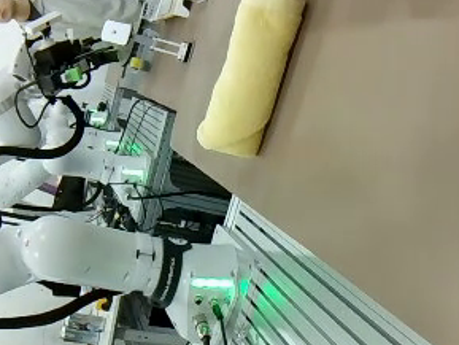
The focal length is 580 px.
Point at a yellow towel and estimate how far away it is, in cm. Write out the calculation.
Location: (270, 11)
Edge pixels: (226, 62), (281, 80)
Size in the image = sqrt((281 - 226)**2 + (80 - 62)**2) = 58 px
Actual size ~ 6.8 cm
Depth = focal length * actual size / size in the image = 580 * 6.8 / 58 = 68.0 cm
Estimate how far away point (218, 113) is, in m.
0.684
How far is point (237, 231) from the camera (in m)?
1.112
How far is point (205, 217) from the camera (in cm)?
208.8
